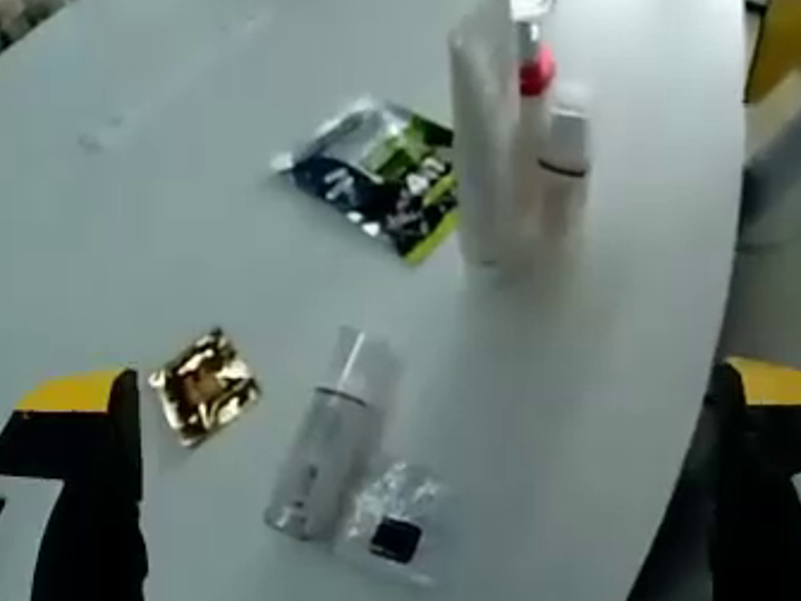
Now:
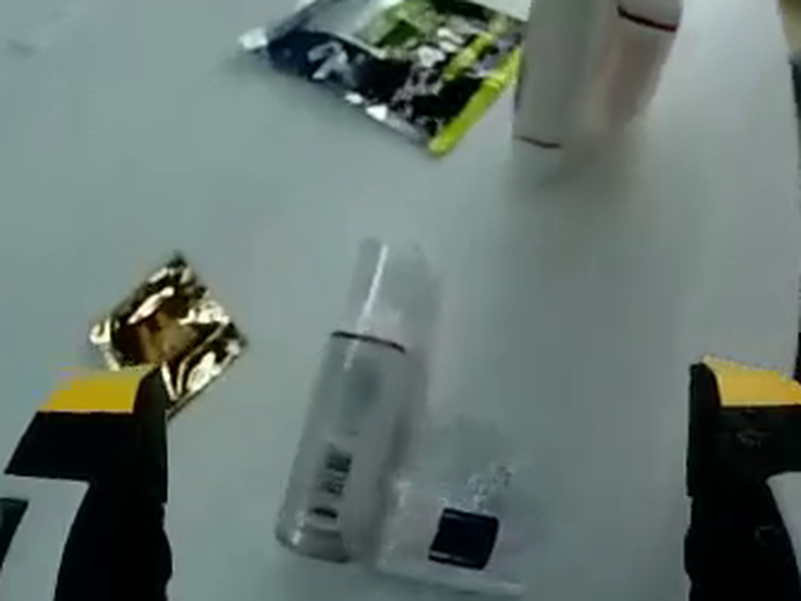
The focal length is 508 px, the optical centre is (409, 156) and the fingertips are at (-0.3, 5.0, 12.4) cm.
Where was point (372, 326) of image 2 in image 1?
[346, 387]
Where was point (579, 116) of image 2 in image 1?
[513, 244]
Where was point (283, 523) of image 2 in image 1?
[270, 512]
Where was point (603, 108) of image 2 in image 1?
[533, 238]
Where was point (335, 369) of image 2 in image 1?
[317, 414]
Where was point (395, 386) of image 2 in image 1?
[353, 428]
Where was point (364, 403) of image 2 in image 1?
[330, 436]
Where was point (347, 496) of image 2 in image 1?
[312, 496]
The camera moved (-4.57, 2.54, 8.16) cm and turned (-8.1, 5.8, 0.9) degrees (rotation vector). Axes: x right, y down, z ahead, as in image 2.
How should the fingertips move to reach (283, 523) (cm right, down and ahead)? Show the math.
In image 1: (270, 512)
Lens distortion: too large to triangulate
Estimated depth: about 13.2 cm
Right of the camera: about -4.2 cm
Down from the camera: about 12.1 cm
Offset = (right, down, depth) - fingertips = (-4.2, 12.1, 13.2) - (-0.3, 5.0, 12.4) = (-3.9, 7.1, 0.8) cm
Would closing now pinch that exact spot? no
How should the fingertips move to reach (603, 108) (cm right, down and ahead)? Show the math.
In image 1: (533, 238)
Lens distortion: small
Without the rotation = (533, 238) rotated by (8.1, -5.8, -0.9) degrees = (479, 163)
Disparity in x = 479 - 603 = -124 px
Pixels from centre = 479 - 409 = 70 px
Depth = (focal length * move right - pixels from centre * move ahead) / disparity = (508 * (-4.57) - 70 * 8.16) / (-124) = (-2321.56 - 571.2) / (-124) = -2892.76 / (-124) = 23.3 cm
Right of the camera: about 9.4 cm
Down from the camera: about -2.3 cm
Offset = (right, down, depth) - fingertips = (9.4, -2.3, 23.3) - (-0.3, 5.0, 12.4) = (9.7, -7.3, 10.9) cm
Would closing now pinch that exact spot? no
